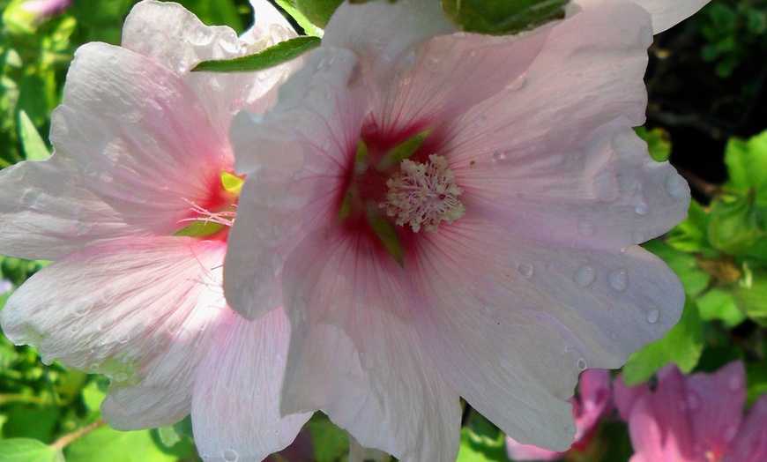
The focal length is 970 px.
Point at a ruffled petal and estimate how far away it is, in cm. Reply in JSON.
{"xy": [532, 320], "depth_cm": 15.5}
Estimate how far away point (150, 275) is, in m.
0.157
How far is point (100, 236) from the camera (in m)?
0.153
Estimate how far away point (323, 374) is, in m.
0.142
